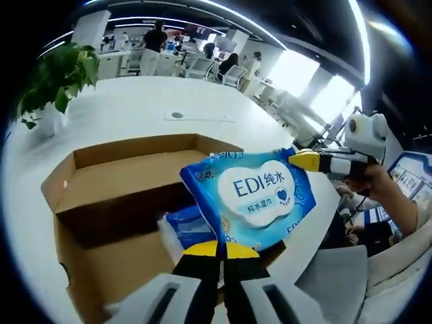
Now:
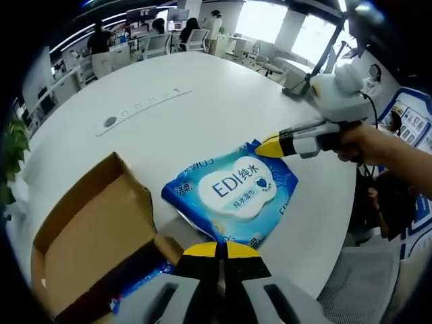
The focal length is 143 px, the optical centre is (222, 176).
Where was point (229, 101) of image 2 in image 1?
[257, 137]
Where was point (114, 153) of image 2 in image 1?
[195, 134]
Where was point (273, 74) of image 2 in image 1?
[288, 126]
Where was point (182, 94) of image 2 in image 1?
[229, 121]
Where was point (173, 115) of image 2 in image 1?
[223, 132]
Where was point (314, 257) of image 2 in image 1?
[297, 242]
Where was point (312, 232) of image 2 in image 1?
[297, 226]
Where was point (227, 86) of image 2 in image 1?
[257, 126]
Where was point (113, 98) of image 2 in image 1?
[176, 100]
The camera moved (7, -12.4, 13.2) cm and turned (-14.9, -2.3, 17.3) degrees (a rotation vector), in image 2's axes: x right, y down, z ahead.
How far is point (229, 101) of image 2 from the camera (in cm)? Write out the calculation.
Match in image 1: (257, 137)
Lens distortion: too large to triangulate
Depth: about 36.1 cm
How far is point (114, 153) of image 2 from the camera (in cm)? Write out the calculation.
Match in image 1: (195, 134)
Lens distortion: too large to triangulate
Depth: about 16.8 cm
